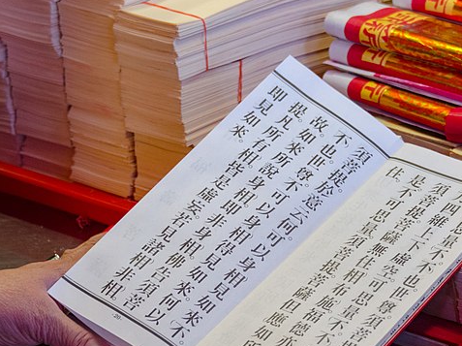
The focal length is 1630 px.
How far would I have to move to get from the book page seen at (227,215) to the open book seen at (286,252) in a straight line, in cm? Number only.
4.0
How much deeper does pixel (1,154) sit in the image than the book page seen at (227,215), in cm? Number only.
23.0
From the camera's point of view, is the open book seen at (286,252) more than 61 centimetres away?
Yes
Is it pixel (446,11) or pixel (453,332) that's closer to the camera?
pixel (453,332)
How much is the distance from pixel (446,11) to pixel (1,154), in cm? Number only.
33.3
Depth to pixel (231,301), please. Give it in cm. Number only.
89.3
